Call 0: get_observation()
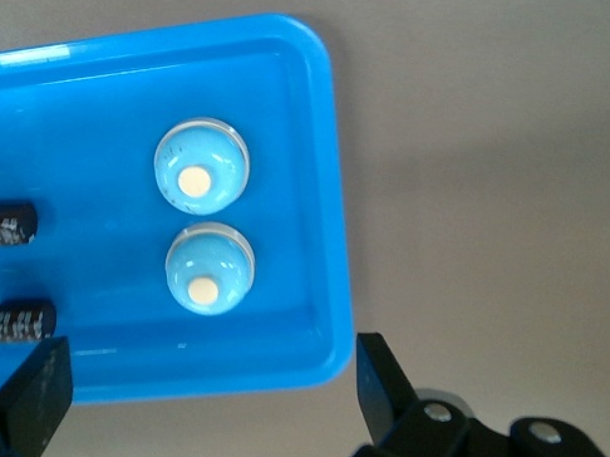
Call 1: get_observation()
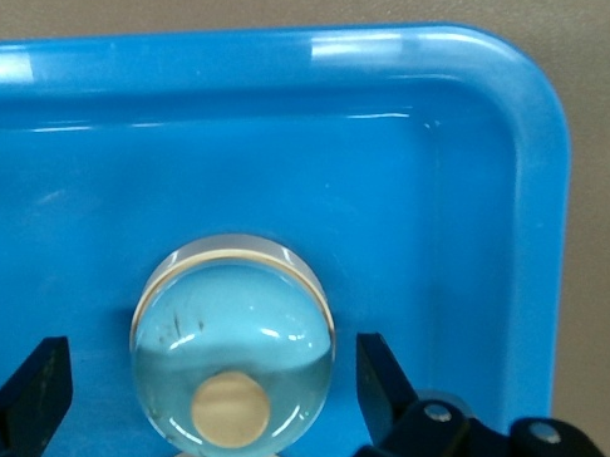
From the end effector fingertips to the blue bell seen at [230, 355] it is 4.1 centimeters.
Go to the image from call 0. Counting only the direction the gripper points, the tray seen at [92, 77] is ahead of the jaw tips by 17.7 centimeters.
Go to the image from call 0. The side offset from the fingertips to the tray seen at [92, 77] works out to 9.1 centimeters left.
